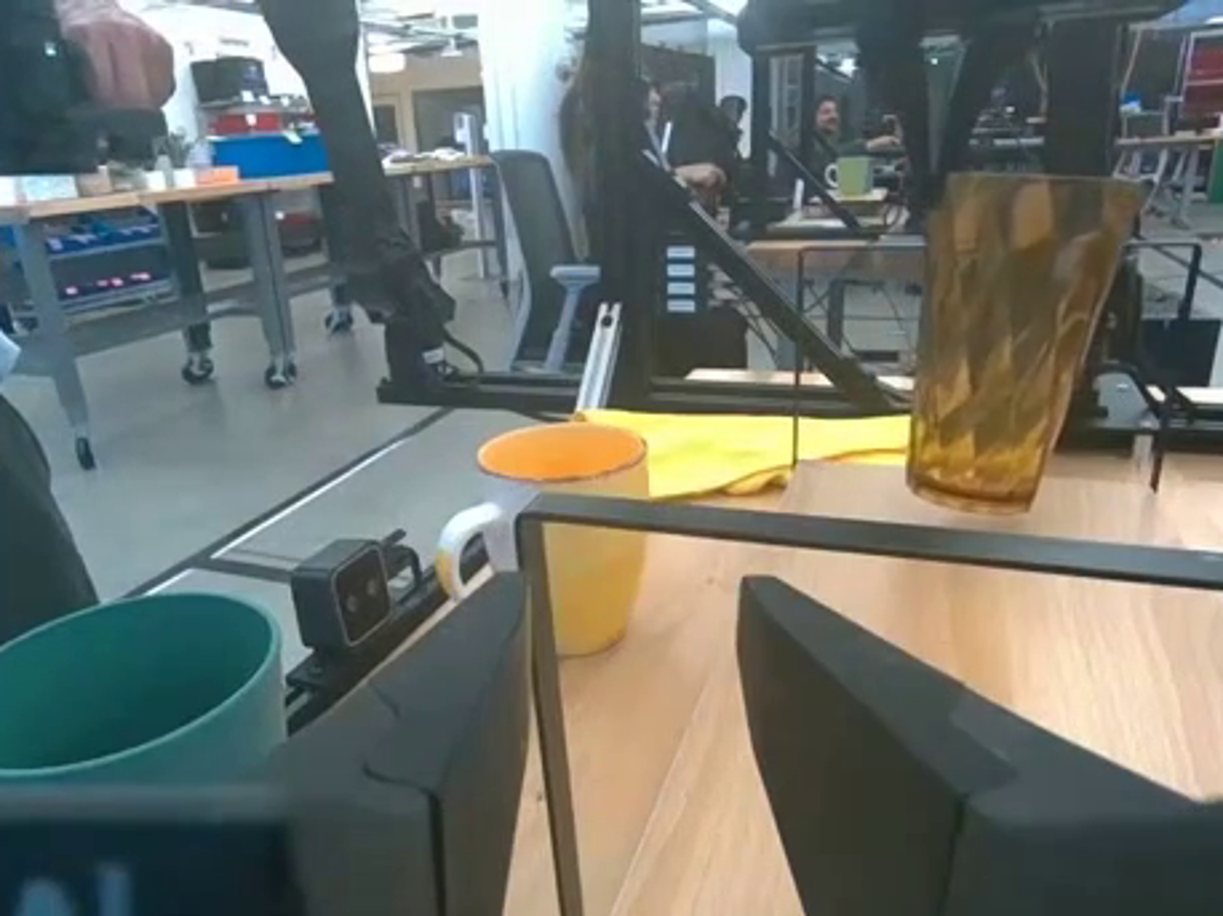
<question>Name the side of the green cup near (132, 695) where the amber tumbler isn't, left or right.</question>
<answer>left</answer>
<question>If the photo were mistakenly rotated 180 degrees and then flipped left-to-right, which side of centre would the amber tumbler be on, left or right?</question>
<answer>right</answer>
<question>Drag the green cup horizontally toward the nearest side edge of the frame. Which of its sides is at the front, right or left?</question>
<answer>left</answer>
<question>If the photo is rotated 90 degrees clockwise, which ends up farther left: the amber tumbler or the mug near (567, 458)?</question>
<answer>the mug</answer>
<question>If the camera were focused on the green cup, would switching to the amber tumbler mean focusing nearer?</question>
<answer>no</answer>
